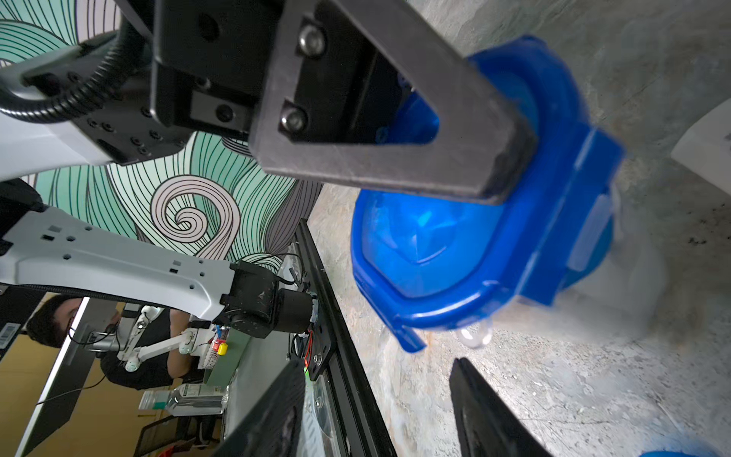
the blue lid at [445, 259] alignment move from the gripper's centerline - right by 2 cm, then up by 5 cm
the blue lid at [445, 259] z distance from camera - 7 cm
